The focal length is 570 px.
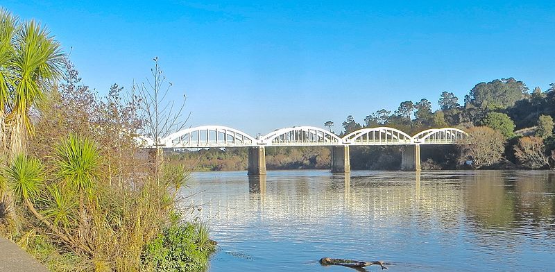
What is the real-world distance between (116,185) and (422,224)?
1392 cm

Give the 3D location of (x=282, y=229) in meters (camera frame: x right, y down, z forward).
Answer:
(0.17, 3.44, 20.91)

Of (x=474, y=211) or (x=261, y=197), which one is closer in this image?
(x=474, y=211)

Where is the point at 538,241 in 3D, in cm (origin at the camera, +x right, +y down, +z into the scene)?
(782, 315, 1697)

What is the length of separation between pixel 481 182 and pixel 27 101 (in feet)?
151

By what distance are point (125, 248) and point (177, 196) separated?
2.96 meters

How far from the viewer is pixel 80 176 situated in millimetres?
9797

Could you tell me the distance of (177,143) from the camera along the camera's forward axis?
14.2 metres

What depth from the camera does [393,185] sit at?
49781mm

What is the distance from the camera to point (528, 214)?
2369cm

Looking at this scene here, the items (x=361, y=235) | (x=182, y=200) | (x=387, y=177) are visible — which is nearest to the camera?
(x=182, y=200)

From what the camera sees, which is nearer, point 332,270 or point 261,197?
point 332,270

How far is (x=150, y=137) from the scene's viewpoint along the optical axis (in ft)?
39.4

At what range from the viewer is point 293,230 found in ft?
67.4

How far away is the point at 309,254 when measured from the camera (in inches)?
622

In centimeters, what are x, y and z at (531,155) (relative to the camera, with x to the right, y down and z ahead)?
(3519, 264, 7844)

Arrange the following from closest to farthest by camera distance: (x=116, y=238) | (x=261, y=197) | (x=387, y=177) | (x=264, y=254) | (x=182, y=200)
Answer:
(x=116, y=238) → (x=182, y=200) → (x=264, y=254) → (x=261, y=197) → (x=387, y=177)

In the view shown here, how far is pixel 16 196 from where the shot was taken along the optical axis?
35.2 ft

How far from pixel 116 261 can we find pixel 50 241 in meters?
1.39

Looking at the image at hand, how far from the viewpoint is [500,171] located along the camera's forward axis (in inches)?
3135

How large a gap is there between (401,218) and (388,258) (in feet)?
29.6

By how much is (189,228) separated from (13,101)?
4.65 metres

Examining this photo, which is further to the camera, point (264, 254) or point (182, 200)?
point (264, 254)
